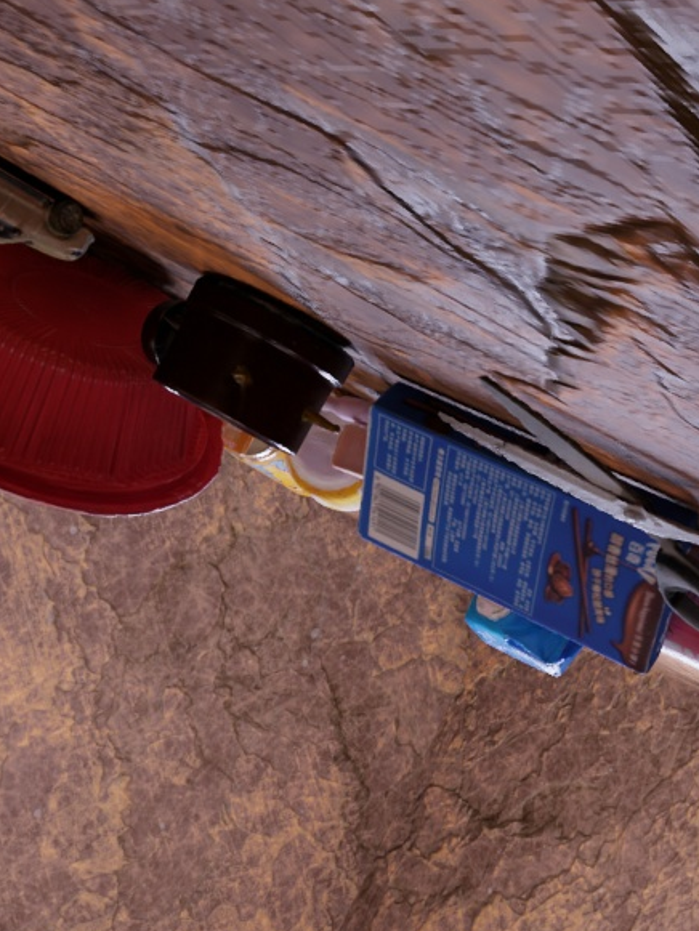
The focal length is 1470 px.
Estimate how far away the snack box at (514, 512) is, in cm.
67.9
